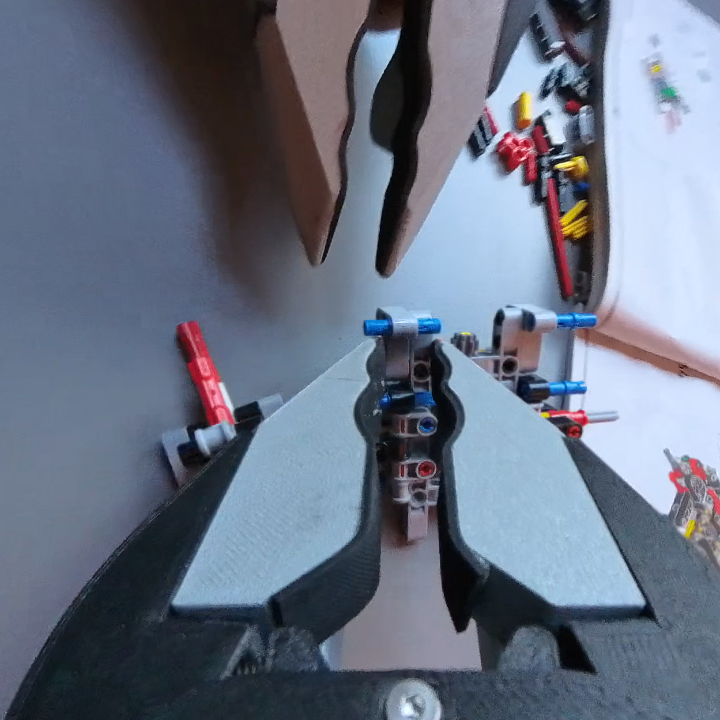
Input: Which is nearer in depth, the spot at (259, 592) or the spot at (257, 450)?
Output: spot at (259, 592)
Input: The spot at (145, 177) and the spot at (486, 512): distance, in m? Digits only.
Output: 0.177
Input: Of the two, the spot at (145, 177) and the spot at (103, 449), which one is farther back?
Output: spot at (145, 177)
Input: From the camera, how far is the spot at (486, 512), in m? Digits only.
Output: 0.075
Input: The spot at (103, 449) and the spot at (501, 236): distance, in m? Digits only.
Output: 0.188
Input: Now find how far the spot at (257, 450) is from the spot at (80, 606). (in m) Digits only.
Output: 0.036
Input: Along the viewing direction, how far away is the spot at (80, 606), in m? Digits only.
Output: 0.066
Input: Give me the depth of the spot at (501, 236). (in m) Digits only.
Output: 0.225
